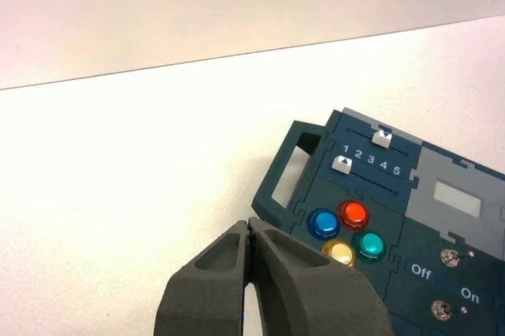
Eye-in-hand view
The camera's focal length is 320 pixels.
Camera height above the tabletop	38 centimeters
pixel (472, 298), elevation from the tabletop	8 centimeters
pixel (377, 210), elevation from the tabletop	9 centimeters
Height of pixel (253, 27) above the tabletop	5 centimeters
